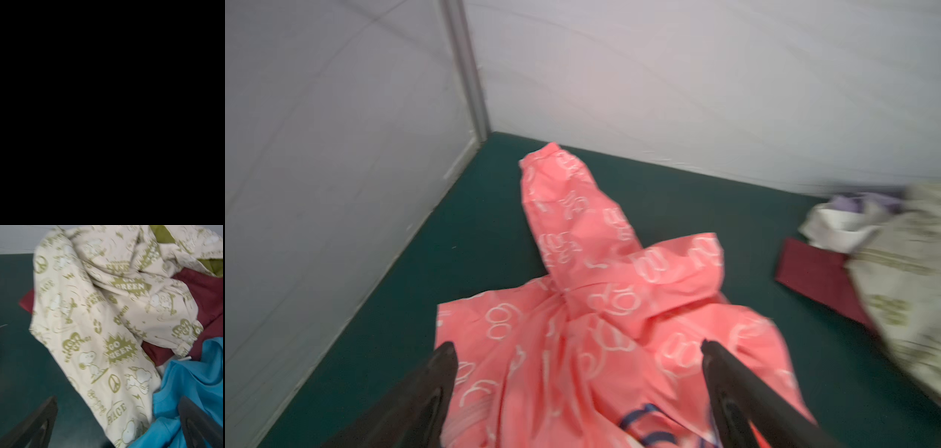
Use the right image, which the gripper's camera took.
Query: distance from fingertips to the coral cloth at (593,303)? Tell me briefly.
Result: 14.6 cm from the fingertips.
